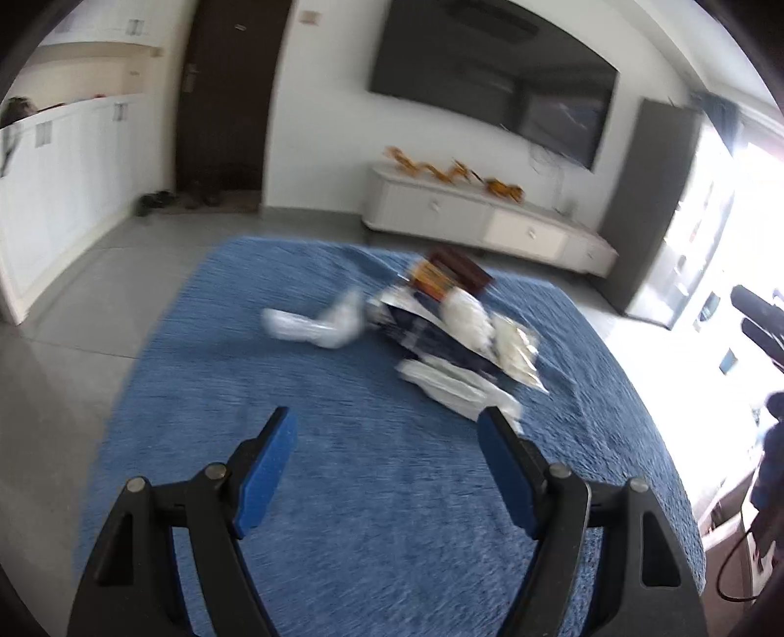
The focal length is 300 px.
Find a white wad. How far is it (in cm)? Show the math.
Position in the image: (468, 316)
Edges: (441, 300), (491, 338)
Apparent span = √((491 − 441)² + (338 − 300)²) = 63 px
Real span ≈ 6.4 cm
Distance from the camera = focal length × real span / apparent span = 300 × 6.4 / 63 = 30.5 cm
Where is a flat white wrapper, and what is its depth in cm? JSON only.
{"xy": [456, 387], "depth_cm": 25.7}
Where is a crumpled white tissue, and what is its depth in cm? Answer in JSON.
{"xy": [319, 326], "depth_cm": 26.1}
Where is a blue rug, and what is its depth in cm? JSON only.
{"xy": [343, 490], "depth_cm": 18.5}
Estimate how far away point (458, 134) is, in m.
1.40
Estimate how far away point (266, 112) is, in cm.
158.5
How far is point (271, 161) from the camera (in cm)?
140.8
